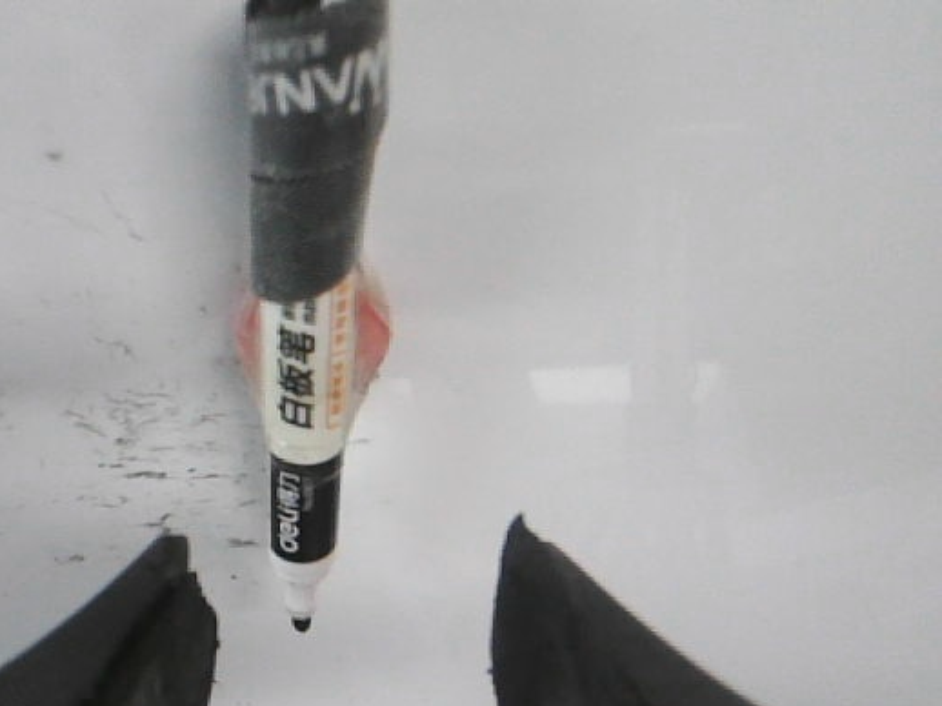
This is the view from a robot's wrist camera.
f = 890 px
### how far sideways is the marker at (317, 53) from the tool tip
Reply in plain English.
About 0.5cm to the left, I think.

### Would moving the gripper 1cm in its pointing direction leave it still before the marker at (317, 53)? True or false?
True

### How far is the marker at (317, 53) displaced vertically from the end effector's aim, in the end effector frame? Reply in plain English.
You need 7.3cm up.

